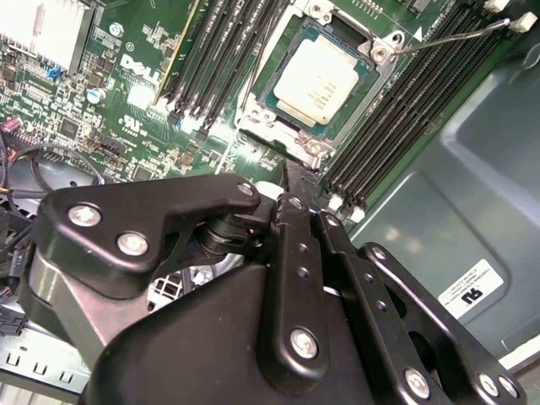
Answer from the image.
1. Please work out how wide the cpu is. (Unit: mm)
about 43 mm
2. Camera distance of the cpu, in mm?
about 207 mm
